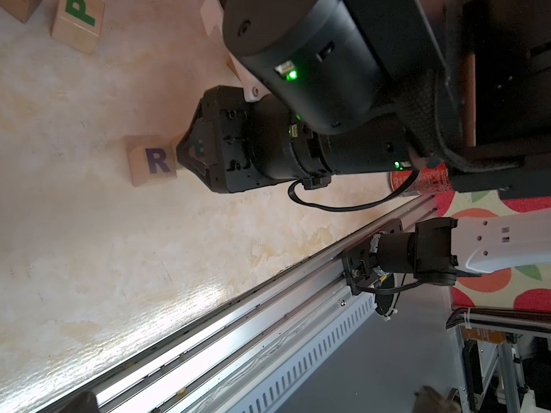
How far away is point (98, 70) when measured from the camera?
26.2 centimetres

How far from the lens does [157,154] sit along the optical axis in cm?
25.9

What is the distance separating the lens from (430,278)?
0.469 meters

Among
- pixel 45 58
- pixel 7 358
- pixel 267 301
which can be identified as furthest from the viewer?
pixel 267 301

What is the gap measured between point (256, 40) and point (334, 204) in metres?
0.385

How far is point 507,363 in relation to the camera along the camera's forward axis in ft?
3.318

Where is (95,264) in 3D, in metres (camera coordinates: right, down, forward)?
(-0.148, 0.045, 0.241)

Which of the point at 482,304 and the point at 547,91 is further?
the point at 482,304

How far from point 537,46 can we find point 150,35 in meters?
0.294

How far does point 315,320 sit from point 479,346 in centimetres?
69.2

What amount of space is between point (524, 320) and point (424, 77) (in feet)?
2.503

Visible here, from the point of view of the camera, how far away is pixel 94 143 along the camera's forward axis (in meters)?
0.251

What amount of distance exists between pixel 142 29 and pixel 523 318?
2.743 feet

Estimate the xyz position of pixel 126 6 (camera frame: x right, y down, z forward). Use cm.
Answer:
(-13.8, -17.1, 28.6)

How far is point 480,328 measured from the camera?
2.399 feet

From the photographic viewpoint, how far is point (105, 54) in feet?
0.877

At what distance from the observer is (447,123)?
132 millimetres

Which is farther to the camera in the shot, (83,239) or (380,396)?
(380,396)

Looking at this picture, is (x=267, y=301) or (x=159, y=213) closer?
(x=159, y=213)

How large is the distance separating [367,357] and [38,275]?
0.474 meters

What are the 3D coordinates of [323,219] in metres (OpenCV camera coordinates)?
(0.068, 0.019, 0.463)

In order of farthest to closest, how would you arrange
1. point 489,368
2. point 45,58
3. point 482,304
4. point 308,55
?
point 489,368
point 482,304
point 45,58
point 308,55

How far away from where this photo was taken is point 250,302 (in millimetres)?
352
